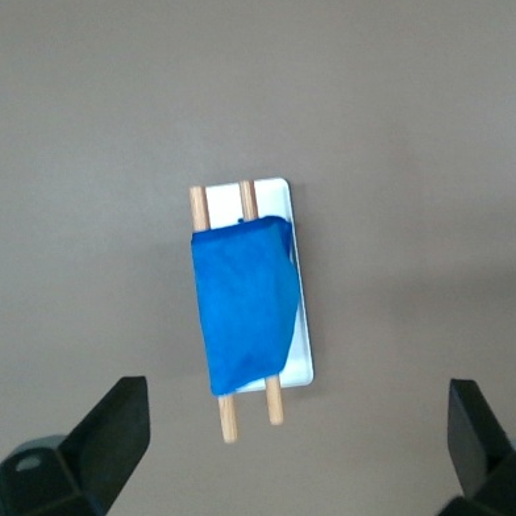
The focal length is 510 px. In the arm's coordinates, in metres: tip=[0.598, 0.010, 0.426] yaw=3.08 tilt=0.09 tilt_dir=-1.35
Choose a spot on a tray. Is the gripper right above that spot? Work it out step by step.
Tray: at (302, 337)
Going straight down, the gripper lands at: (332, 271)
Offset right in the picture ≈ -0.036 m
Offset up in the picture ≈ -0.076 m
Picture right, in the arm's axes = (cos(yaw), sin(yaw)) = (cos(3.08), sin(3.08)) = (-0.998, 0.062)
Picture up, in the arm's axes = (-sin(yaw), cos(yaw)) = (-0.062, -0.998)
Move = offset right × picture right + offset up × picture up = -0.036 × (-0.998, 0.062) + (-0.076) × (-0.062, -0.998) = (0.041, 0.074) m
New position = tip + move = (0.598, 0.010) + (0.041, 0.074) = (0.639, 0.084) m
Length of the move = √(0.041² + 0.074²) = 0.085 m
Lined up (within 0.02 m)? 0.085 ≥ 0.02, so no
